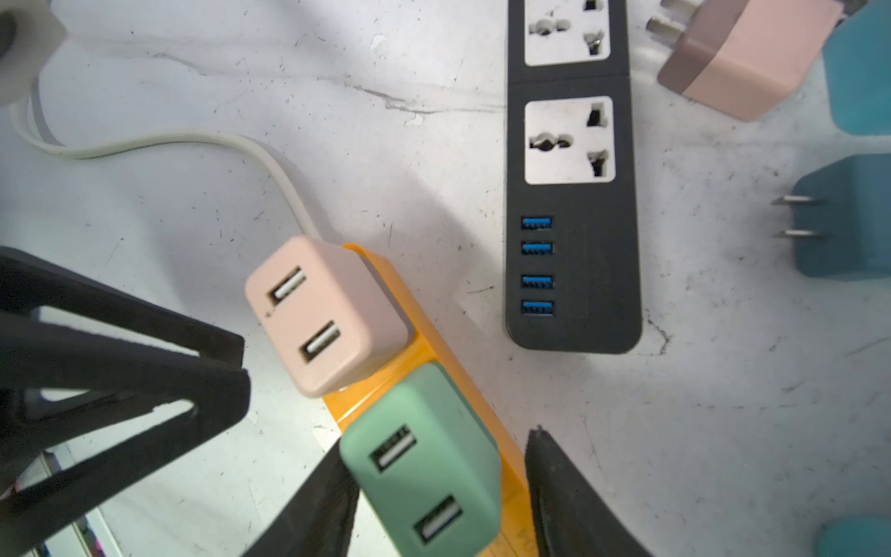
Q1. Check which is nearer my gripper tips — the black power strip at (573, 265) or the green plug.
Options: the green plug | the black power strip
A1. the green plug

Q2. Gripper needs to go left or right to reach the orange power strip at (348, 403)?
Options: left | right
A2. left

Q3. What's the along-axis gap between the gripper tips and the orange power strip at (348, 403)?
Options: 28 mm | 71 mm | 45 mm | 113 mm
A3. 28 mm

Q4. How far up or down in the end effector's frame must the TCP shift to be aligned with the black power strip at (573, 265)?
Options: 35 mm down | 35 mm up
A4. 35 mm up

